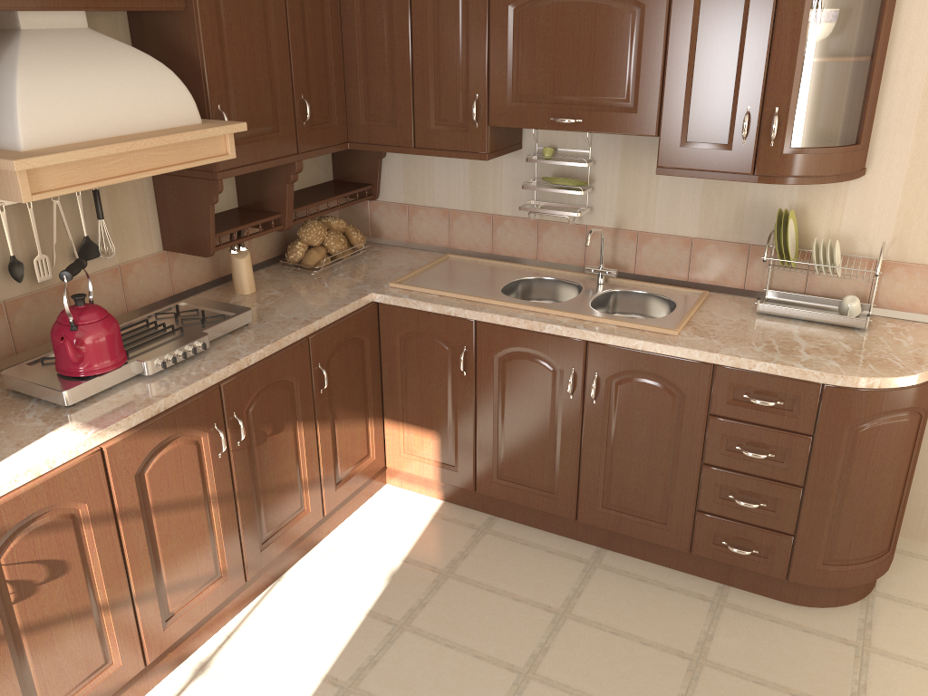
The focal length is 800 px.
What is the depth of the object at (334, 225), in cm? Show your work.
Endpoints: (318, 218), (347, 227)
Physical size ~ 12.5 cm
Apparent size = sqrt((347 - 318)**2 + (227 - 218)**2) = 30 px
Depth = focal length * physical size / apparent size = 800 * 12.5 / 30 = 333.3 cm
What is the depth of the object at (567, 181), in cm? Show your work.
Endpoints: (542, 179), (588, 184)
Physical size ~ 17.2 cm
Apparent size = sqrt((588 - 542)**2 + (184 - 179)**2) = 46 px
Depth = focal length * physical size / apparent size = 800 * 17.2 / 46 = 299.1 cm
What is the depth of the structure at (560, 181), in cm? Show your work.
Endpoints: (589, 133), (520, 210)
Physical size ~ 39.0 cm
Apparent size = sqrt((589 - 520)**2 + (210 - 133)**2) = 103 px
Depth = focal length * physical size / apparent size = 800 * 39.0 / 103 = 302.9 cm
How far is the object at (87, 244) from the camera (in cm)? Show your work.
Endpoints: (76, 193), (98, 257)
Physical size ~ 20.9 cm
Apparent size = sqrt((98 - 76)**2 + (257 - 193)**2) = 68 px
Depth = focal length * physical size / apparent size = 800 * 20.9 / 68 = 245.9 cm
